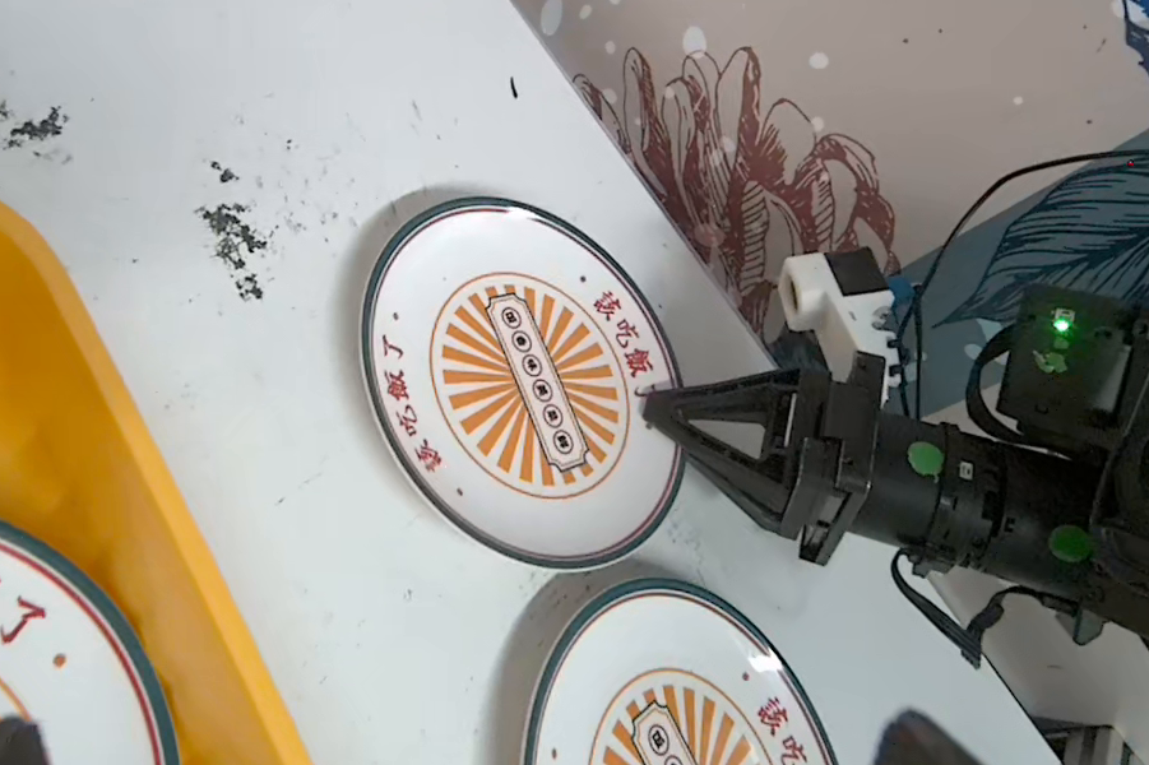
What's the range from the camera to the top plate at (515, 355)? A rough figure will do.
Its depth is about 0.44 m.
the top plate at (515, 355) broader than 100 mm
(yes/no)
yes
